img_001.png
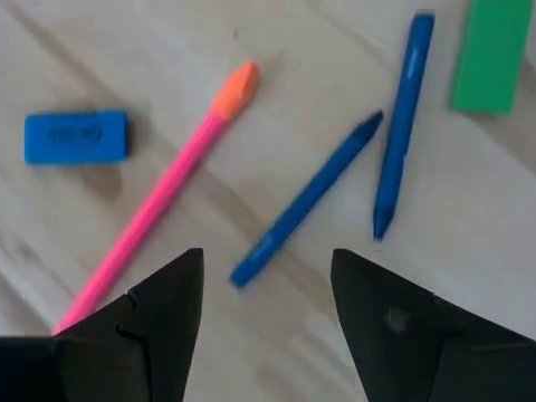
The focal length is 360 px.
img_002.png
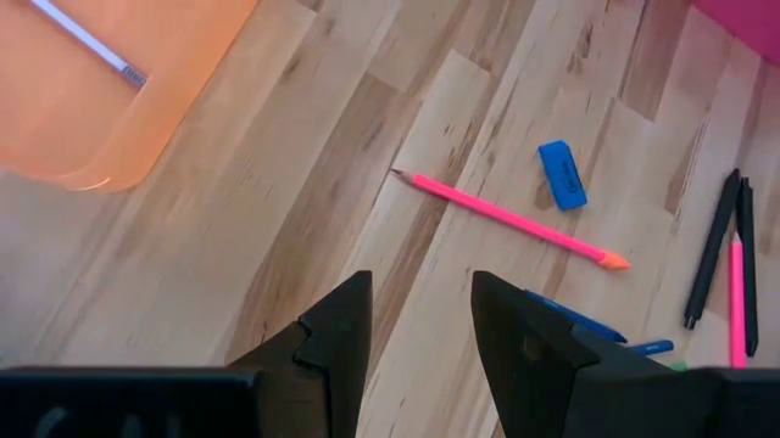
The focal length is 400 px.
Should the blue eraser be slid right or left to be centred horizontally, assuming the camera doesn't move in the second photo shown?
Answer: left
